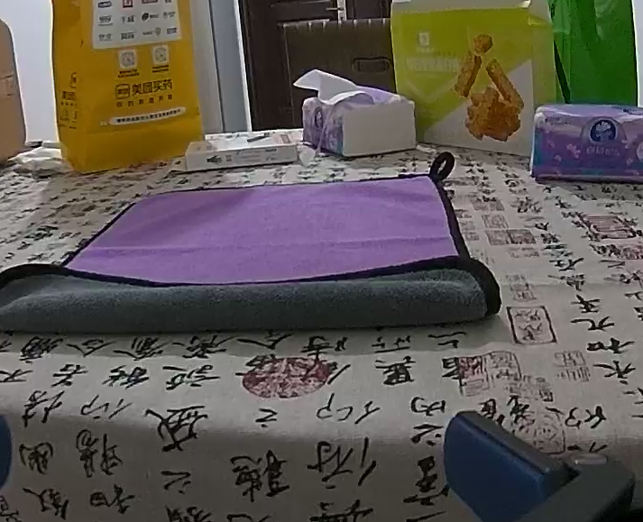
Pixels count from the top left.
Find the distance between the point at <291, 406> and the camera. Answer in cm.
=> 28.4 centimeters
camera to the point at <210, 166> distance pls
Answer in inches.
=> 30.2 inches
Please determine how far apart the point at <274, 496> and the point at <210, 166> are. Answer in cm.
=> 55.2 centimeters
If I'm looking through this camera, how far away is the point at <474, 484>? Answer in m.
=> 0.121 meters
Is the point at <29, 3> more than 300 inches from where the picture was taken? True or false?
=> false
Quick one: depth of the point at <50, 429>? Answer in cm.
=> 28.1 centimeters
